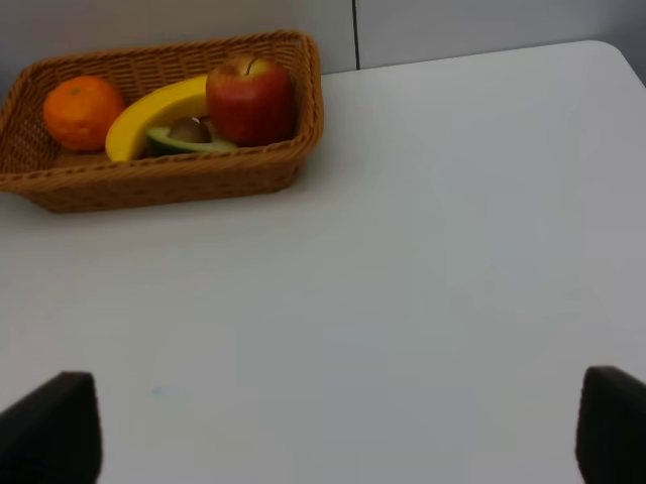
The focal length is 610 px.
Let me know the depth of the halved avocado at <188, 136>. 20.5 inches
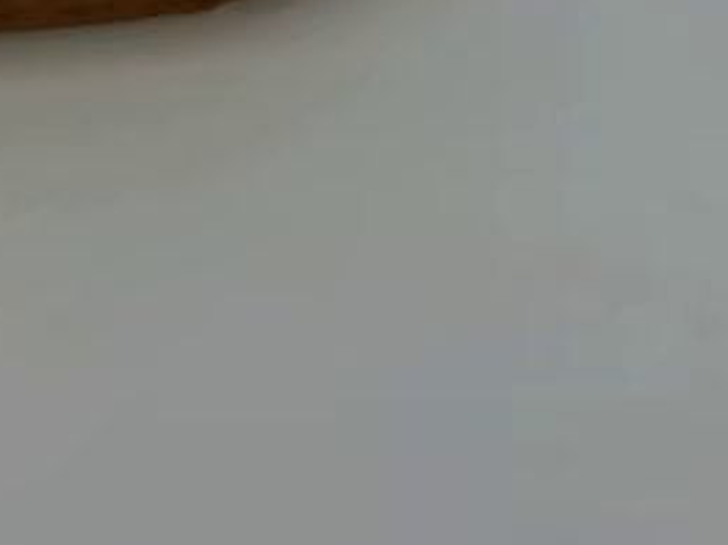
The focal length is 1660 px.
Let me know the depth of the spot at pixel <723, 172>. 18.9 inches
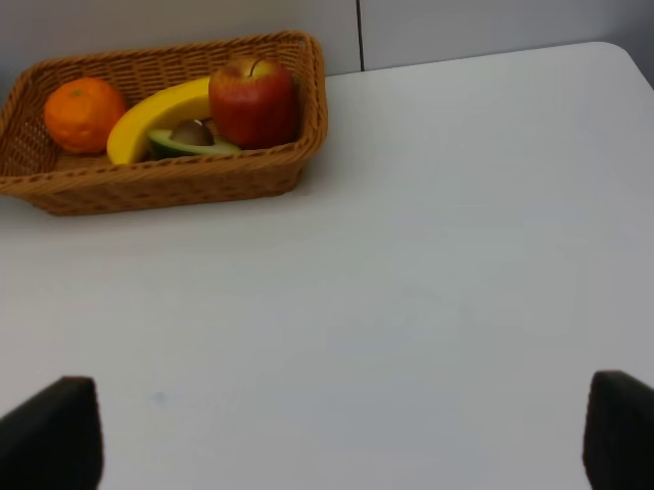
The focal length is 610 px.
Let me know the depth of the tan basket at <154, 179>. 19.1 inches
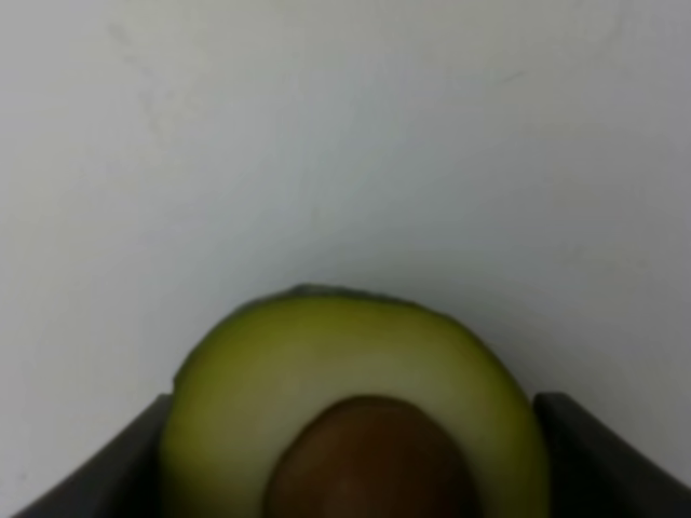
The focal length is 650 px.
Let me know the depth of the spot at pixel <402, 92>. 5.0 inches
